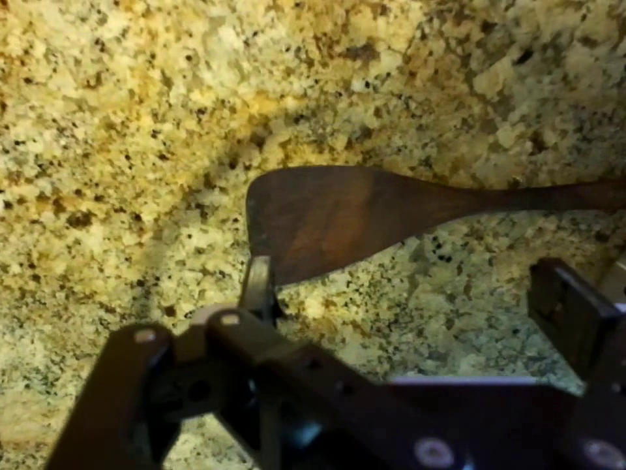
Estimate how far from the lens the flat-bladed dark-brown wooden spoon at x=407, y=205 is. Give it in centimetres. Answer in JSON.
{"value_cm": 30.4}
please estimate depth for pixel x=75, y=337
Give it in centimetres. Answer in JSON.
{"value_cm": 32.5}
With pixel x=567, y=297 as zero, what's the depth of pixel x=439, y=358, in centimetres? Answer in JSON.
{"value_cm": 21.5}
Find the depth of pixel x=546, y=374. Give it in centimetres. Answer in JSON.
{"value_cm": 36.7}
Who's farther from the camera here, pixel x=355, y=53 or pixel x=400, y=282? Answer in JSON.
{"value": "pixel x=400, y=282"}
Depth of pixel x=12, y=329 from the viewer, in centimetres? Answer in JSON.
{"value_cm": 31.9}
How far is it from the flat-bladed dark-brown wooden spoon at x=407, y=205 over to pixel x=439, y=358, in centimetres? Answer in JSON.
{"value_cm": 12.5}
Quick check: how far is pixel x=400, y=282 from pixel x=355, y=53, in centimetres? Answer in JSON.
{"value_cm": 15.2}
